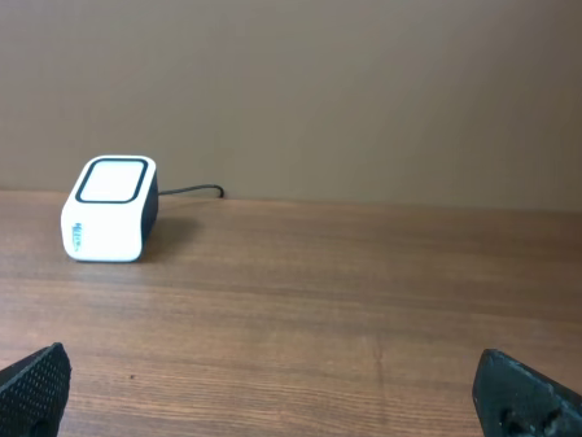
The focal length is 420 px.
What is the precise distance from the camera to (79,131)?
604 millimetres

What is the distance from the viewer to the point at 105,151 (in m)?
0.617

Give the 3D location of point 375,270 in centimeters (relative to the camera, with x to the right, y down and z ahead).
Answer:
(9.3, 5.8, 47.3)

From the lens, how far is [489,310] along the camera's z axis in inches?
16.39

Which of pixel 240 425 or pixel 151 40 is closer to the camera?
pixel 240 425

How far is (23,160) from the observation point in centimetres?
62.9

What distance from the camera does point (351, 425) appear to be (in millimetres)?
293

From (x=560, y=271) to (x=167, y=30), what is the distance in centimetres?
55.7

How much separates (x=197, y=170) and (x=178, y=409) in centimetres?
39.4

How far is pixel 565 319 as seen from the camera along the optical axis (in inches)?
16.03

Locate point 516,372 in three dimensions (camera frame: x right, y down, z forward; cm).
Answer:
(4.3, 3.0, 8.2)

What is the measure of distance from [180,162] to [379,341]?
0.398 metres

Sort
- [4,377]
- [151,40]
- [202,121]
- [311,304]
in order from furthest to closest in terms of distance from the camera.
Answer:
[202,121], [151,40], [311,304], [4,377]

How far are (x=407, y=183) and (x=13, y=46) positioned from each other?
0.583 m

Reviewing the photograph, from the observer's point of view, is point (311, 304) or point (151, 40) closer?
point (311, 304)

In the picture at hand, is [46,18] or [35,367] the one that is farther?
[46,18]

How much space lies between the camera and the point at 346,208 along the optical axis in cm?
61.9

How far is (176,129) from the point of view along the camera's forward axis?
0.597 m

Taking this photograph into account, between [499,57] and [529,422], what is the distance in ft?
1.851

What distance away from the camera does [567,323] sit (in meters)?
0.403

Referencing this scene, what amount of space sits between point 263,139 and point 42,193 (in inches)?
14.14

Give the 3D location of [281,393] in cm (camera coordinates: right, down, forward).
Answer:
(-0.7, 13.1, 31.5)

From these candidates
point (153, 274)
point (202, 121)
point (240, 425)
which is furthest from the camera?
point (202, 121)
